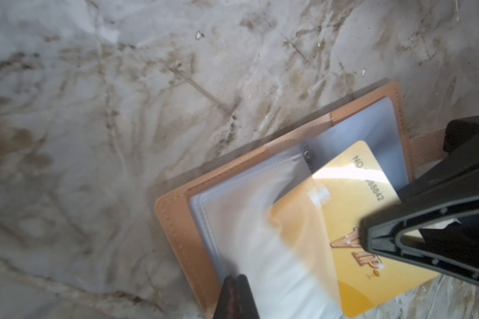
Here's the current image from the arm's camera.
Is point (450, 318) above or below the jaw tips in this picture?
below
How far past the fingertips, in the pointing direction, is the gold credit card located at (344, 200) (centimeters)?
approx. 1.9 centimeters
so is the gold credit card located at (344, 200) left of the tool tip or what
no
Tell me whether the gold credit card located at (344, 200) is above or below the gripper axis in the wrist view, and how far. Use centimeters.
up: 3.1 centimeters
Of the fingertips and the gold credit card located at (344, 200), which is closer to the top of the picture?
the gold credit card located at (344, 200)
